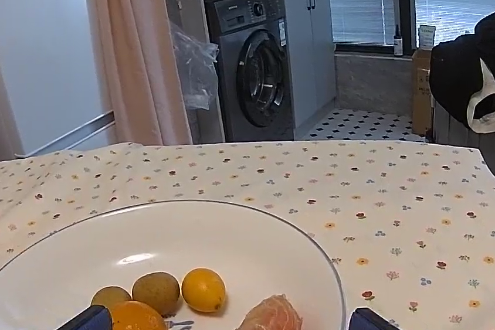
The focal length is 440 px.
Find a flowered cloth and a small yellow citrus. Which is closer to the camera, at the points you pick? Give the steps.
Flowered cloth: at (426, 242), depth ≈ 27.9 cm
Small yellow citrus: at (204, 290), depth ≈ 23.7 cm
Depths: 23.7 < 27.9
Closer: small yellow citrus
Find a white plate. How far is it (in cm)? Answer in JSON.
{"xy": [260, 253], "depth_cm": 25.7}
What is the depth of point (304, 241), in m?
0.24
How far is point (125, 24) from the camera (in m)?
1.13
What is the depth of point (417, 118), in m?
2.19
